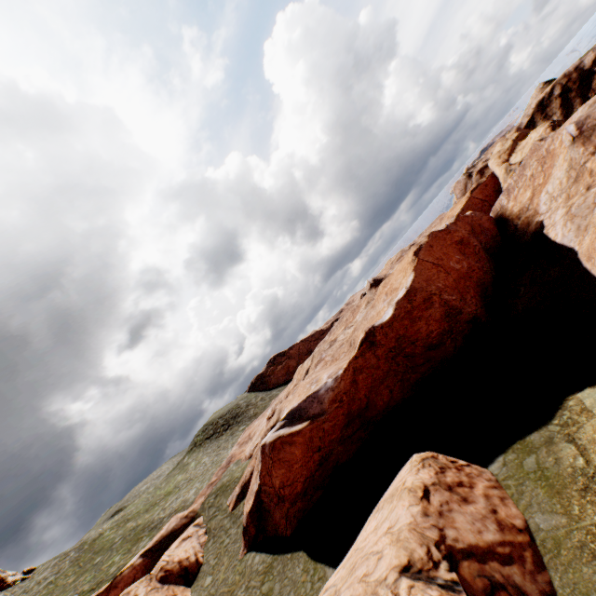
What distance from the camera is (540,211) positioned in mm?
29469

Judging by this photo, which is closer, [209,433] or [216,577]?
[216,577]

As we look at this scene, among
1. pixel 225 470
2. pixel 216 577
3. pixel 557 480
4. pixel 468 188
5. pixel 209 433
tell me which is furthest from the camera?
pixel 468 188

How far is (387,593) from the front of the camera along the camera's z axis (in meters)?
9.11

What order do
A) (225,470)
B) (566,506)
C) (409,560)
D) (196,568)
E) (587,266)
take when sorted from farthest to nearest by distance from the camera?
(225,470), (196,568), (587,266), (566,506), (409,560)

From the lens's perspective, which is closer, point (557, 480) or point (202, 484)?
point (557, 480)

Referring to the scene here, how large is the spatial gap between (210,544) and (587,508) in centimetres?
2630

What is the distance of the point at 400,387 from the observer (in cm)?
2370

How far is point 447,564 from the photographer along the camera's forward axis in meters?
9.48

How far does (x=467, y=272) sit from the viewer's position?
26906 millimetres

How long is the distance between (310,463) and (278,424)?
132 inches

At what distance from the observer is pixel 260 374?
227 feet

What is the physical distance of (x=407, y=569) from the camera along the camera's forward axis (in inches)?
375

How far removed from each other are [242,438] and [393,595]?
3819cm

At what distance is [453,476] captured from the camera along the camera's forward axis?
1358 centimetres

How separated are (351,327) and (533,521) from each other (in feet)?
75.1

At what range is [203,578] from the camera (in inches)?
854

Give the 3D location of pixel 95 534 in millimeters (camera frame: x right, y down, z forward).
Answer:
(-32306, 37654, 47531)

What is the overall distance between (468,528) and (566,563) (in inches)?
105

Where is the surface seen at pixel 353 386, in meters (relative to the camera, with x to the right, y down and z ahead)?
(4.04, 6.41, 21.70)

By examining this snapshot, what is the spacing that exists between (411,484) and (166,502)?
4112 centimetres

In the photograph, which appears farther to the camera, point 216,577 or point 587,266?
point 216,577

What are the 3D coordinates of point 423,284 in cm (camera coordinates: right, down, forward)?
(981, -106, 2333)
